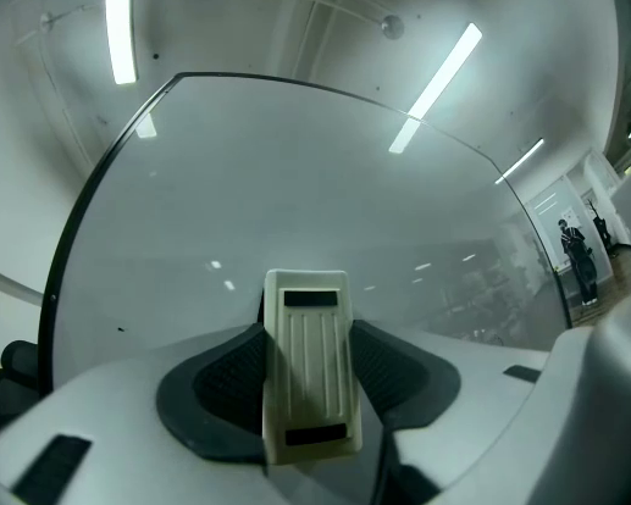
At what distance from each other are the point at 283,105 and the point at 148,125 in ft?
0.693

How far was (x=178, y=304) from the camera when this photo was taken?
0.358ft

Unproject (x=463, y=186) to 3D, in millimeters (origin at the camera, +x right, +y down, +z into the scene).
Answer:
(339, -143, 342)

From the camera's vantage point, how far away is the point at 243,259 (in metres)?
0.137

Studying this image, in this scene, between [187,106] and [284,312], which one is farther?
[187,106]

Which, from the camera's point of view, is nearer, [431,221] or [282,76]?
[431,221]

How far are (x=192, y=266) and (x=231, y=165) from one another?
0.114 m

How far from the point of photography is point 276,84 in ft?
0.926

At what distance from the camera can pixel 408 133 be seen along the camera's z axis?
13.99 inches

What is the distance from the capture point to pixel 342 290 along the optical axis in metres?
0.109

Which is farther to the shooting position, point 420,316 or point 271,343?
point 420,316

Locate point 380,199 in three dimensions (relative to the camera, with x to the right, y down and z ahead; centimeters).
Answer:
(8.1, -6.5, 21.7)

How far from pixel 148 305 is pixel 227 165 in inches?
5.89

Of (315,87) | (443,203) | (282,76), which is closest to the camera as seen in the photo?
(443,203)

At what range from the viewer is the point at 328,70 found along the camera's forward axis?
5.050 feet

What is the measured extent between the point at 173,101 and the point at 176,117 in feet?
0.197

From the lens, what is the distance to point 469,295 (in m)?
0.206

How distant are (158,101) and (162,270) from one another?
11.48 inches

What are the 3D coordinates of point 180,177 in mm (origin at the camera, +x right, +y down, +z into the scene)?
(-133, -72, 144)

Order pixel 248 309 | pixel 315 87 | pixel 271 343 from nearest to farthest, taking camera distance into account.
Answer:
pixel 271 343 → pixel 248 309 → pixel 315 87

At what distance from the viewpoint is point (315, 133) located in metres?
0.237

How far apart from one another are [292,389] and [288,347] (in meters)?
0.024

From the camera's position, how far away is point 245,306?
126 millimetres
